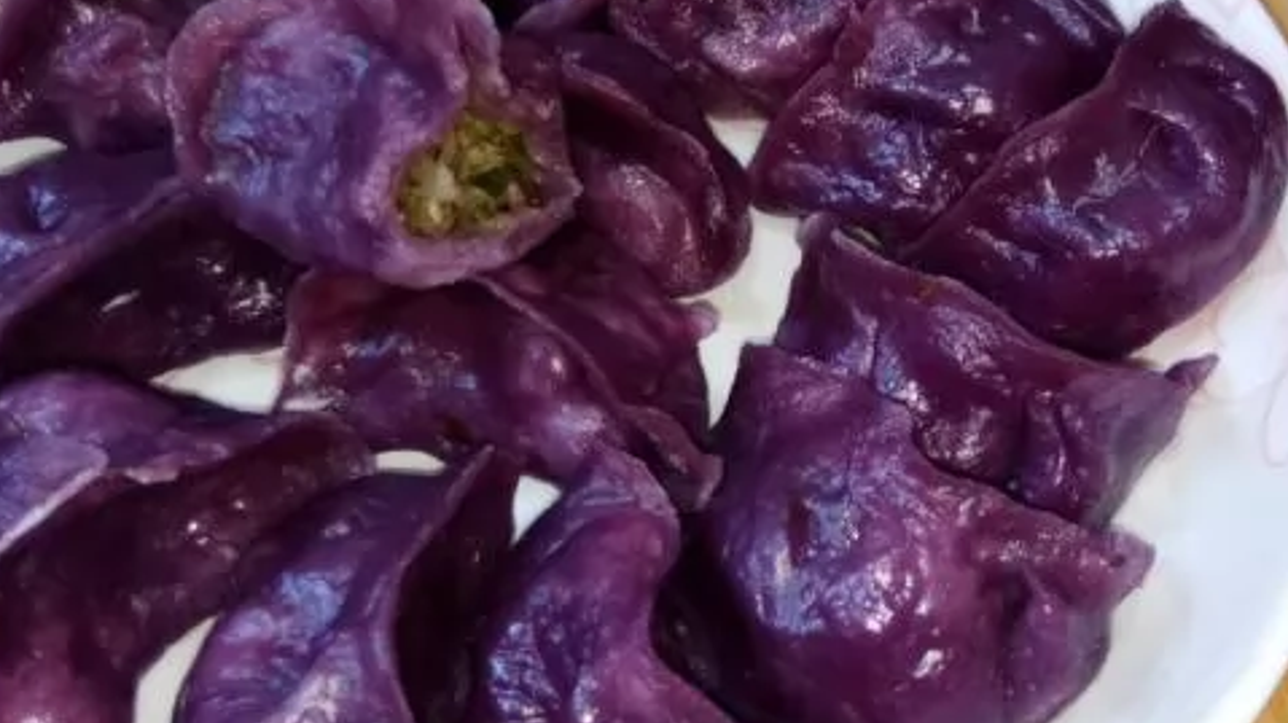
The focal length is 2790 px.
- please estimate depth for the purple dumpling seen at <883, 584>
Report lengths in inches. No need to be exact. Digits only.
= 15
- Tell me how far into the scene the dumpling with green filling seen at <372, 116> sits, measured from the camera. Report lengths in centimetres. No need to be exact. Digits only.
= 41
